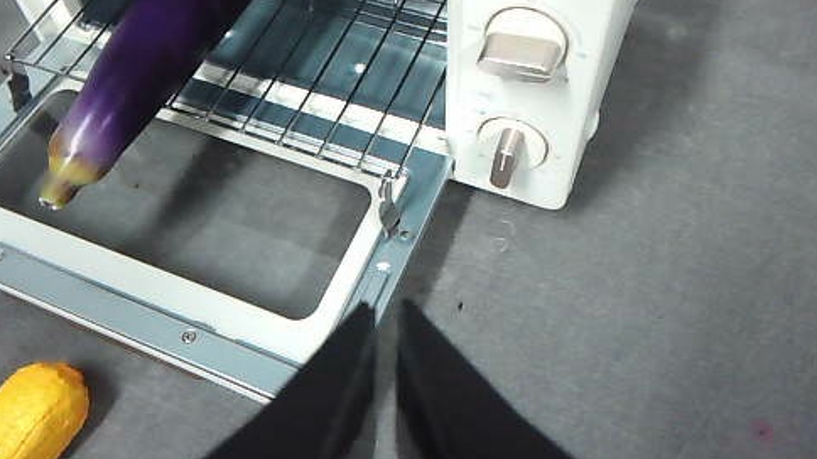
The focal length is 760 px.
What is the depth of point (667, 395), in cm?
39.0
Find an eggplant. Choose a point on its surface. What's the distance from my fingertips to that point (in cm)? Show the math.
Where the fingertips would meet: pixel (387, 323), depth ≈ 12.3 cm
Eggplant: pixel (157, 43), depth ≈ 42.6 cm
Forward = object depth - fingertip depth = 42.6 - 12.3 = 30.3 cm
Right of the fingertips ≈ -12.6 cm
Down from the fingertips ≈ -8.5 cm
Total distance = √(forward² + right² + down²) = √(30.3² + (-12.6)² + (-8.5)²) = 33.9 cm
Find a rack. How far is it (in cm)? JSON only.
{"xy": [335, 75], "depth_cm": 50.9}
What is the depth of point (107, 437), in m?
0.391
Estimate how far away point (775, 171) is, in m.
0.466
